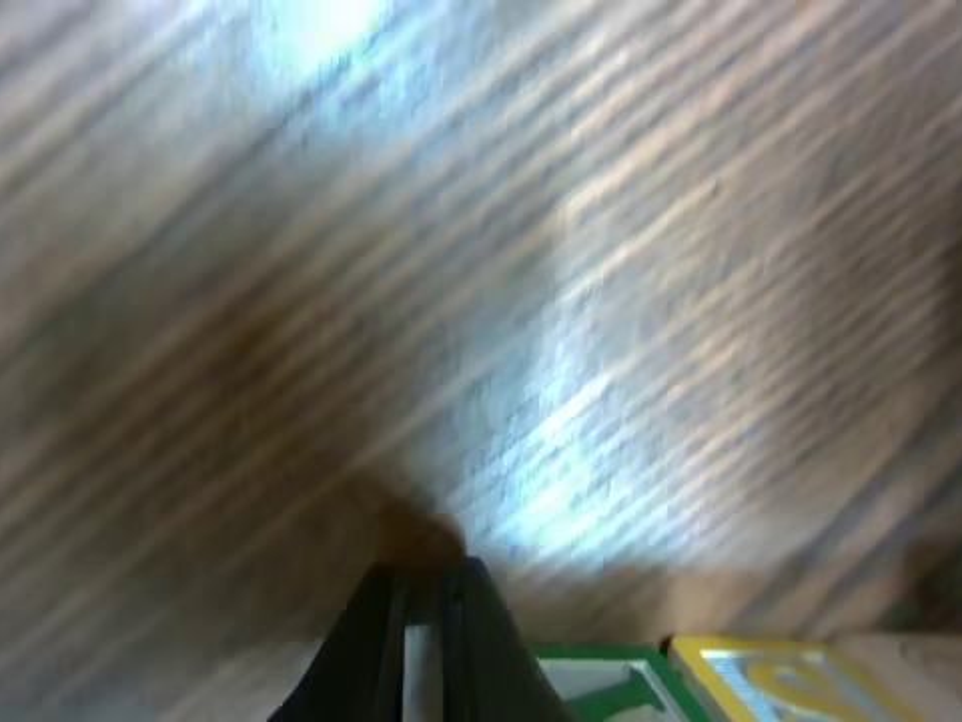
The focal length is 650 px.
To center on the green-edged block, the arm must translate right.
The estimated depth of the green-edged block from the camera is 94 mm.
To be aimed dead at the green-edged block, I should move in my camera view down.
